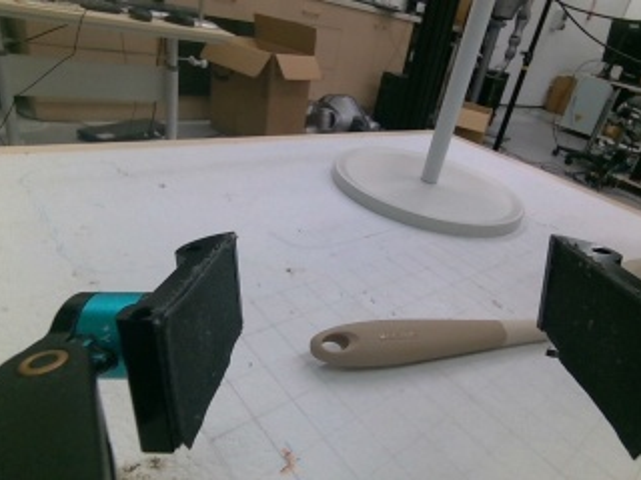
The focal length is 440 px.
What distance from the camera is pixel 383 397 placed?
21.0cm

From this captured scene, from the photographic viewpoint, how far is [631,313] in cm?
6.9

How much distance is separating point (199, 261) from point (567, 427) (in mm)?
212

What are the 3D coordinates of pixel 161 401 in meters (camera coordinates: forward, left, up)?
(0.070, 0.025, -0.025)

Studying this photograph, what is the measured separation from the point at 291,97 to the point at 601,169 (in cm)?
246.0

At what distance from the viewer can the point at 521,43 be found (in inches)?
134.93

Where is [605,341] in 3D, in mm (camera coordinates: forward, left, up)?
(76, -52, -19)

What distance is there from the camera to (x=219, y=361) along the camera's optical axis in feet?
0.29

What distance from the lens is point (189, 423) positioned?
7.4 cm

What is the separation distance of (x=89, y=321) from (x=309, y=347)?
0.17 m

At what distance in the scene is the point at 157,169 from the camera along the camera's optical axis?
1.330 feet

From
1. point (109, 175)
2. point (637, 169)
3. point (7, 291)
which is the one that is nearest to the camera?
point (7, 291)

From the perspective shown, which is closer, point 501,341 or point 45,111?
point 501,341

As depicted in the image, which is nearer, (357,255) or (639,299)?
(639,299)

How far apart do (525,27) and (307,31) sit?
6.821 feet

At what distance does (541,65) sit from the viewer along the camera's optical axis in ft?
15.15

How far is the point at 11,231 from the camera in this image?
28.6 centimetres

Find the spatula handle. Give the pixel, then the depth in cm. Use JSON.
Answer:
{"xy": [405, 341], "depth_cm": 22.5}
